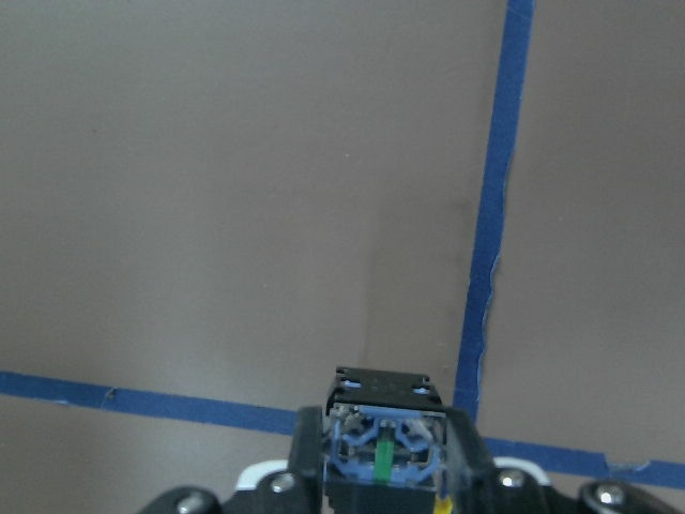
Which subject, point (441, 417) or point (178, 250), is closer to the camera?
point (441, 417)

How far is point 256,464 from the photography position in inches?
7.66

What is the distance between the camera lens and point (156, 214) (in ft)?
0.638

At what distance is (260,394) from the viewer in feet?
0.637

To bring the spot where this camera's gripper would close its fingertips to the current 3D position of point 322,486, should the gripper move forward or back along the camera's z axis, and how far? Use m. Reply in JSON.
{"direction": "back", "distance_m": 0.024}

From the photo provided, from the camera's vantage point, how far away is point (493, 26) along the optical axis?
18.2 cm

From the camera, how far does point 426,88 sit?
0.606ft

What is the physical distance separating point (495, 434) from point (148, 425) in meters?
0.136

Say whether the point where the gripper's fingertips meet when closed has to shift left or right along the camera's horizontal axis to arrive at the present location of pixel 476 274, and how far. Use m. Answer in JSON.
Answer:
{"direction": "right", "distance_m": 0.038}

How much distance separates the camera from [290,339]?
0.631 feet

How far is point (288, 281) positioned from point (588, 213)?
4.50 inches

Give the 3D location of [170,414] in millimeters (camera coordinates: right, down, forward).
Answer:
(-69, 62, 197)

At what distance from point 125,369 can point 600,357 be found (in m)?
0.183

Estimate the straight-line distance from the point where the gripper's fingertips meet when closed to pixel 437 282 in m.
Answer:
0.060

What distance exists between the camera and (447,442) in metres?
0.143

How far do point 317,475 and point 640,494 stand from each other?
0.234 feet

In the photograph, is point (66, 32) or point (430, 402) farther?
point (66, 32)

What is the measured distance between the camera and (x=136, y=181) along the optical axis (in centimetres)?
19.4

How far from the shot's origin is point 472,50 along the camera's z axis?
0.600ft

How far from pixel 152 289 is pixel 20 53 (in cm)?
10.8

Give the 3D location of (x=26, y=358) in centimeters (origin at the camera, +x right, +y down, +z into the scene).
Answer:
(-12.9, 4.0, 20.1)

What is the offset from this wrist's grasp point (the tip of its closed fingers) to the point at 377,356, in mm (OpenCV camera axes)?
(1, -21, 30)

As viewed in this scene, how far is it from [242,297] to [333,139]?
7.0 centimetres

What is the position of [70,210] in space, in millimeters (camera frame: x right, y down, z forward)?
(-109, -19, 197)

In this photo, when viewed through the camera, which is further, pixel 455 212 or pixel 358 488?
pixel 455 212
